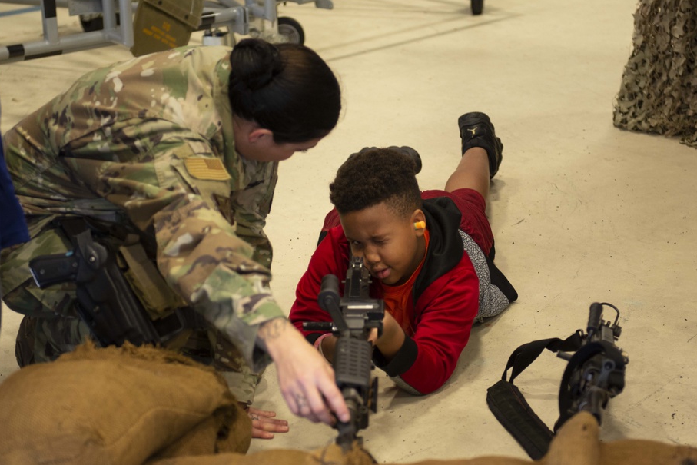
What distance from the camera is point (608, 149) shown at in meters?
3.50

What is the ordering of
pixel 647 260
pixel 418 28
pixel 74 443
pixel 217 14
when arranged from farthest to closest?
pixel 418 28
pixel 217 14
pixel 647 260
pixel 74 443

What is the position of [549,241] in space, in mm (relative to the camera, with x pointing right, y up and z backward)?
(650, -30, -2797)

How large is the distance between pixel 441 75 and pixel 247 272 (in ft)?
10.4

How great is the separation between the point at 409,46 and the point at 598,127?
1485 mm

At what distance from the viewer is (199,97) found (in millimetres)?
1673

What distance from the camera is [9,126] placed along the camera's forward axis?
3.65m

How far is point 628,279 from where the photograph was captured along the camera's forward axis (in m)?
2.55

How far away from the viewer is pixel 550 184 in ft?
10.5

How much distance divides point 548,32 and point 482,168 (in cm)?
243

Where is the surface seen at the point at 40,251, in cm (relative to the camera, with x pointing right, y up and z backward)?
(-64, -4, -181)

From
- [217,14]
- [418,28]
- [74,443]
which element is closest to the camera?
[74,443]

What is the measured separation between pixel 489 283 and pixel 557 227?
63cm

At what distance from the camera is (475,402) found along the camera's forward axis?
6.76ft

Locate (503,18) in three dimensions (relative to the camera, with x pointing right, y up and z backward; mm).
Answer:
(960, 1321, -5371)

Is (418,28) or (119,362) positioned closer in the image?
(119,362)

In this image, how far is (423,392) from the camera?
2.06 meters

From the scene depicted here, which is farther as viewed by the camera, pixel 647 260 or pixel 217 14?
pixel 217 14

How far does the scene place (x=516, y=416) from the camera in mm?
1976

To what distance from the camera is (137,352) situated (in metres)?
1.57

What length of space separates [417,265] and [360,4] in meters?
4.00

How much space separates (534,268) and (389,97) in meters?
1.65

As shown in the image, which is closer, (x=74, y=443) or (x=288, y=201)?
(x=74, y=443)
